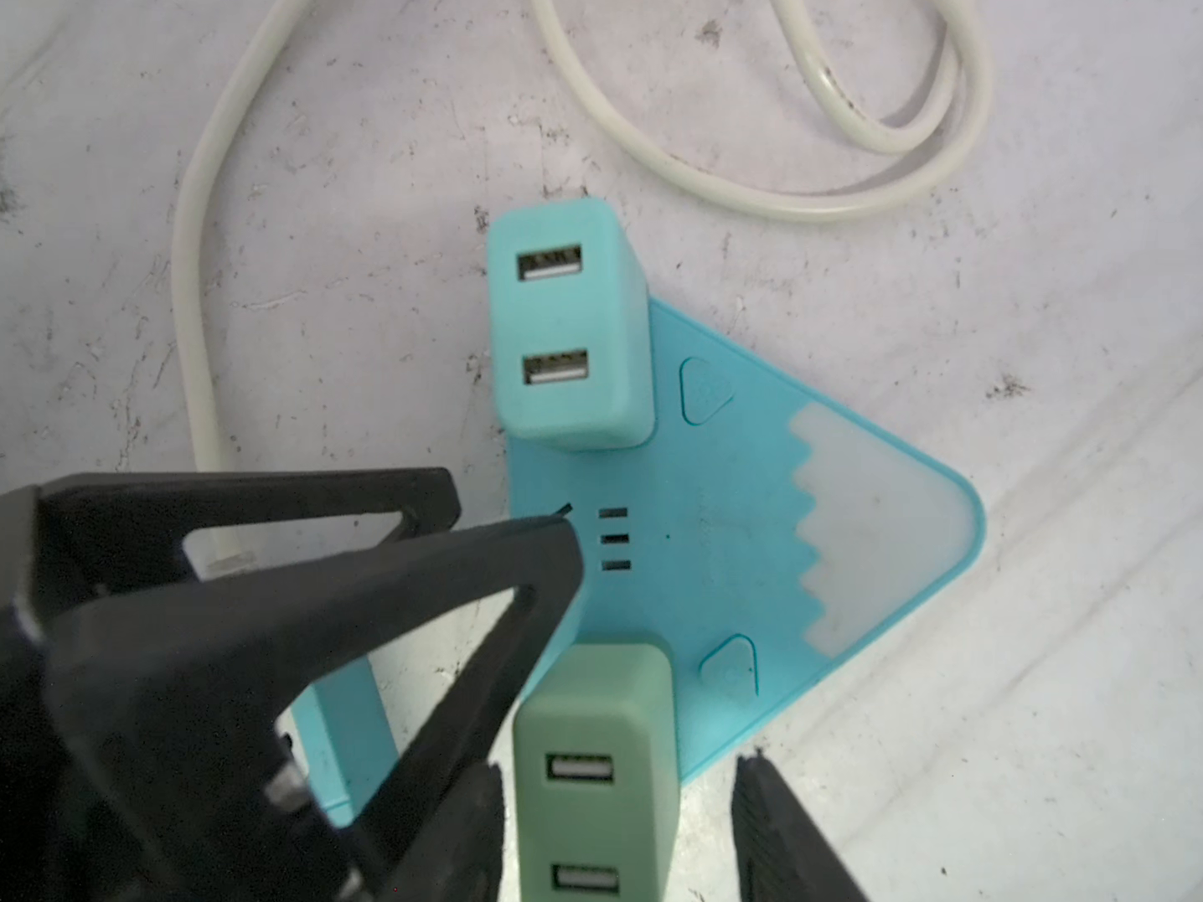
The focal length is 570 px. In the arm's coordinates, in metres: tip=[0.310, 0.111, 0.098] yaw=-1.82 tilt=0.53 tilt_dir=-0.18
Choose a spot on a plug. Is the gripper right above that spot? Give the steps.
Plug: pixel (568, 292)
Going straight down, the gripper lands at: (607, 760)
Error right in the image ~ -0.007 m
Error up in the image ~ 0.080 m
Image right, in the arm's axes = (cos(yaw), sin(yaw)) = (cos(-1.82), sin(-1.82)) = (-0.247, -0.969)
Image up, in the arm's axes = (-sin(yaw), cos(yaw)) = (0.969, -0.247)
Move = error right * image right + error up * image up = -0.007 * (-0.247, -0.969) + 0.080 * (0.969, -0.247) = (0.079, -0.013) m
Goal = tip + move = (0.310, 0.111) + (0.079, -0.013) = (0.389, 0.098) m
Distance to move = sqrt(0.079**2 + (-0.013)**2) = 0.080 m
Lined up (within 0.02 m)? 0.080 >= 0.02, so no
